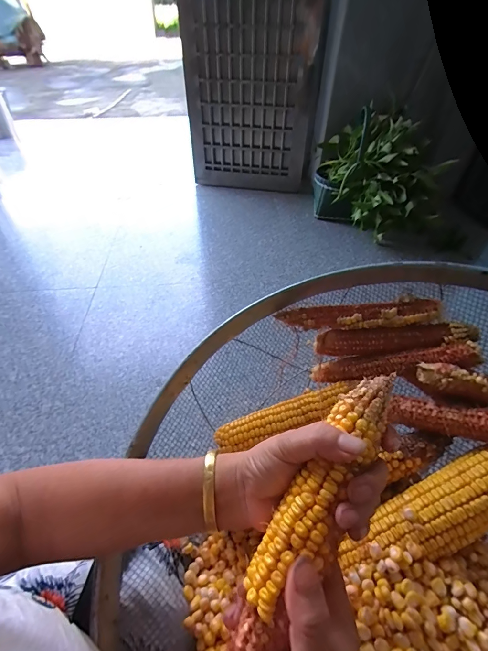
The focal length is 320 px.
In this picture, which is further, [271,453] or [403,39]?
[403,39]

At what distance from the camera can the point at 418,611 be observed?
0.791ft

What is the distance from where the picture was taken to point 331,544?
20.1 centimetres

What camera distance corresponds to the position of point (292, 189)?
5.550ft

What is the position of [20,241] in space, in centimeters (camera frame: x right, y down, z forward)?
(-93.8, -35.3, 135.0)

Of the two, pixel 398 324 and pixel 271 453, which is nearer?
pixel 271 453

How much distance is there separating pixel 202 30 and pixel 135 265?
100.3 centimetres

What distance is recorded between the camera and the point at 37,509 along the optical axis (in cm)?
25.5

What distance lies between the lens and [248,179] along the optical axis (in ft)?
5.60

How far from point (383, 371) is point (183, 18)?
1.75 m

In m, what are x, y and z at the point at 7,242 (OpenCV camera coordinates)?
(-0.983, -0.344, 1.339)

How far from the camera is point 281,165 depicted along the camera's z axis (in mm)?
1618

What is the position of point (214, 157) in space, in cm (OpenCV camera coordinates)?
(-15.1, -86.4, 165.3)

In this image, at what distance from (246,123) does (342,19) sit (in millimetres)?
522

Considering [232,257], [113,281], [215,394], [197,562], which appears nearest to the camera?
[197,562]

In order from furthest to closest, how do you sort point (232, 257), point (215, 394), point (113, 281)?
point (232, 257) → point (113, 281) → point (215, 394)

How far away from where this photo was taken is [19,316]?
3.478ft

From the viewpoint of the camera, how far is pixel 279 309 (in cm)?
40.6

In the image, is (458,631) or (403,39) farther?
(403,39)

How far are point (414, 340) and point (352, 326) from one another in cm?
6.6

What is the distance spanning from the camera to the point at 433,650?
0.753 feet

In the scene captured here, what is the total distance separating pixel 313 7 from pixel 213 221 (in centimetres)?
90.4

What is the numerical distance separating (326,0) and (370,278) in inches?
59.55
